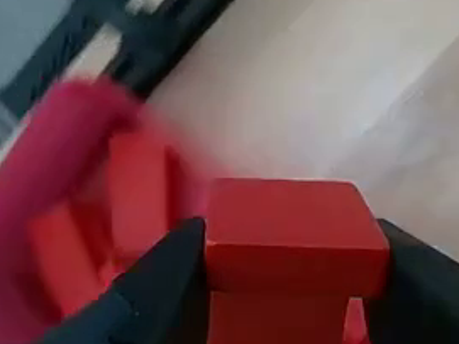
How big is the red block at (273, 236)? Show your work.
True size ≈ 2.9 cm
Edges: (207, 234), (385, 240)
Size in pixels = √((385 − 207)² + (240 − 234)²) = 178 px
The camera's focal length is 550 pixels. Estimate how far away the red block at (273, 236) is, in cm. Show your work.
Depth = focal length × true size / size in pixels = 550 × 2.9 / 178 = 9.0 cm
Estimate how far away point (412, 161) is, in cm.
25.0
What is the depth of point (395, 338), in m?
0.086
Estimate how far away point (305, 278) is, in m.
0.087
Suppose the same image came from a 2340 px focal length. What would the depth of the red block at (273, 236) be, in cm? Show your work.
Depth = focal length × true size / size in pixels = 2340 × 2.9 / 178 = 38.1 cm
